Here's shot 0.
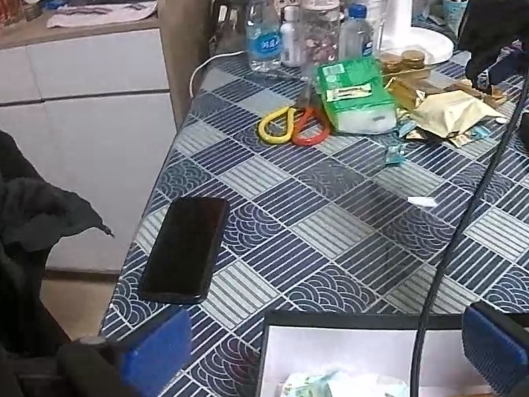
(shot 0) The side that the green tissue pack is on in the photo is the right.
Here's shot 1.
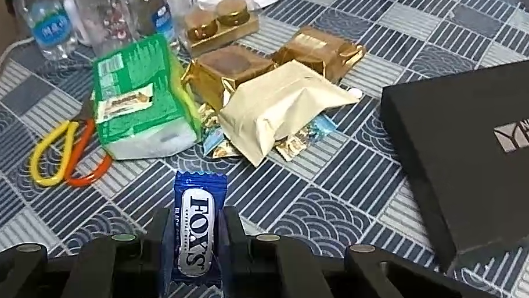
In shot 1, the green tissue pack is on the left.
